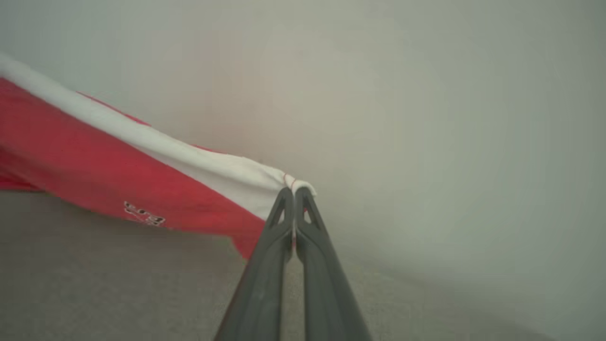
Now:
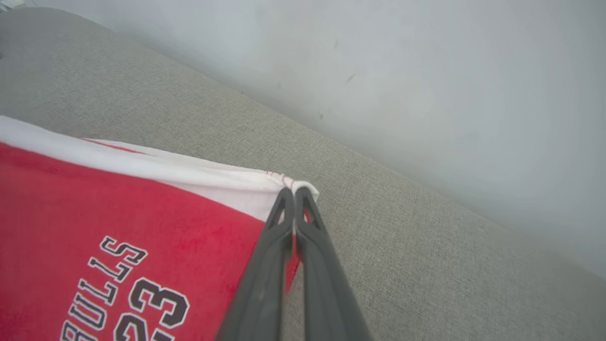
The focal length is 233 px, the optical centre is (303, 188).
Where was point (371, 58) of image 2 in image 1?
[271, 149]
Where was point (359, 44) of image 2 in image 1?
[260, 139]
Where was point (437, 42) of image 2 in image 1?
[317, 137]
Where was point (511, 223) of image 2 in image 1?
[423, 286]
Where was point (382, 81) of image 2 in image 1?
[284, 167]
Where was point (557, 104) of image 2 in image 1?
[417, 177]
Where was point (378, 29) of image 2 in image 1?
[272, 127]
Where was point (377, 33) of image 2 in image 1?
[272, 131]
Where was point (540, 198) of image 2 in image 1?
[436, 258]
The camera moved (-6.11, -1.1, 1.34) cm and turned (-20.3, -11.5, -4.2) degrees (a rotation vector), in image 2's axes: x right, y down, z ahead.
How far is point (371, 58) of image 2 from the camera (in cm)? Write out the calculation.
In image 1: (271, 149)
Lens distortion: small
With the camera's turn undone = (271, 149) rotated by (20.3, 11.5, 4.2) degrees = (324, 54)
Parallax in x = 324 - 371 = -47 px
Pixels from centre = 324 - 303 = 21 px
Depth = (focal length * move right - pixels from centre * move ahead) / parallax = (233 * (-6.11) - 21 * 1.34) / (-47) = (-1423.63 - 28.14) / (-47) = -1451.77 / (-47) = 30.9 cm
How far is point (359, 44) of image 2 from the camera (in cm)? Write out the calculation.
In image 1: (260, 139)
Lens distortion: small
With the camera's turn undone = (260, 139) rotated by (20.3, 11.5, 4.2) degrees = (312, 41)
Parallax in x = 312 - 359 = -47 px
Pixels from centre = 312 - 303 = 9 px
Depth = (focal length * move right - pixels from centre * move ahead) / parallax = (233 * (-6.11) - 9 * 1.34) / (-47) = (-1423.63 - 12.06) / (-47) = -1435.69 / (-47) = 30.5 cm
